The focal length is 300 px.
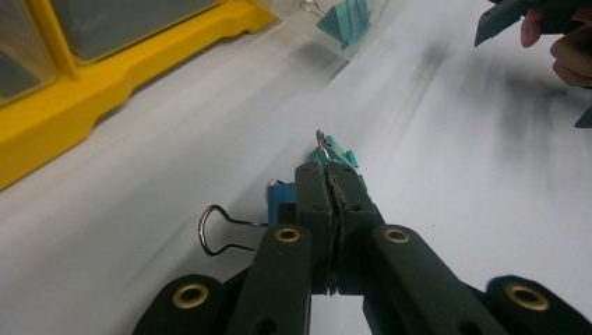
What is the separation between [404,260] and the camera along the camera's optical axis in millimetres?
63

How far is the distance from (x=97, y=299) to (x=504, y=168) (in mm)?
252

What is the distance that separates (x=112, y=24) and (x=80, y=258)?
10.7 cm

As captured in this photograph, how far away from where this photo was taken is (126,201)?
13.7 cm

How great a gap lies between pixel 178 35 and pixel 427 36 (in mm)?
248

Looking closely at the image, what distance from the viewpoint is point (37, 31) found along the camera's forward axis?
117mm

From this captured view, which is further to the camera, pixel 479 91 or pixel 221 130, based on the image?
pixel 479 91

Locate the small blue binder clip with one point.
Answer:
(281,197)

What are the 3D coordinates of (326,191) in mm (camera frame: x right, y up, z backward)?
(9, -7, -90)

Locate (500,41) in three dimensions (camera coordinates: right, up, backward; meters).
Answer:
(0.234, 0.145, -0.344)

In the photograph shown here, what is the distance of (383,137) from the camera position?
0.20 metres

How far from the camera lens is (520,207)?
0.646ft

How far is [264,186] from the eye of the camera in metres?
0.16

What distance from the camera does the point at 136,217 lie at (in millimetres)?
135

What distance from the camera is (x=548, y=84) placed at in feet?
1.01

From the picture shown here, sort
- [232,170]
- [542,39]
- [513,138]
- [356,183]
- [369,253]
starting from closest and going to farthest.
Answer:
[369,253], [356,183], [232,170], [513,138], [542,39]

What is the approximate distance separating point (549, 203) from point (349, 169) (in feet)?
0.60

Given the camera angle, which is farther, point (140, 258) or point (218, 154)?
point (218, 154)

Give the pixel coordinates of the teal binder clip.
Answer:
[344, 154]
